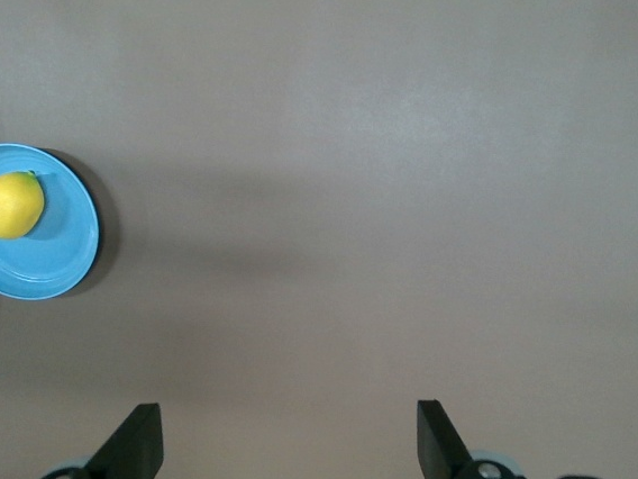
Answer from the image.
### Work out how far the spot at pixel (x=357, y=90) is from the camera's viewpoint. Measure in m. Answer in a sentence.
Relative to the camera, the spot at pixel (x=357, y=90) sits at a depth of 0.519 meters.

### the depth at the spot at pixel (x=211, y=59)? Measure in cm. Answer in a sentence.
The distance from the camera to the spot at pixel (x=211, y=59) is 51.8 centimeters.

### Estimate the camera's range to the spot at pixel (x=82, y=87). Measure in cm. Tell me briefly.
The depth of the spot at pixel (x=82, y=87) is 53.0 centimeters.

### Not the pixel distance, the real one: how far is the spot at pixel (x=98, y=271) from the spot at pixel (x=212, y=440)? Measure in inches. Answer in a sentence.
The actual distance between the spot at pixel (x=98, y=271) and the spot at pixel (x=212, y=440) is close to 11.3 inches.

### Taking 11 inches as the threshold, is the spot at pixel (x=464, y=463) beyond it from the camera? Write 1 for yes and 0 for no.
0

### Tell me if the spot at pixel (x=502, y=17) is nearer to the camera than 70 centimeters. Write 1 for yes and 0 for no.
1

